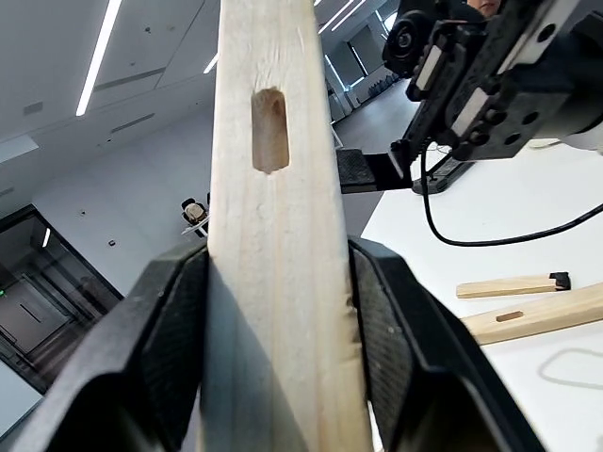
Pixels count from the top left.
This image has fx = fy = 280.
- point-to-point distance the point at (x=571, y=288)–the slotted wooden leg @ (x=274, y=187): 39 cm
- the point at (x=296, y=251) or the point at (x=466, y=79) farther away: the point at (x=466, y=79)
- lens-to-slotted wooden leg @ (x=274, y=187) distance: 9 cm
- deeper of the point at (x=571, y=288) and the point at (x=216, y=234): the point at (x=571, y=288)
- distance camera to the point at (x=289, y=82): 10 cm
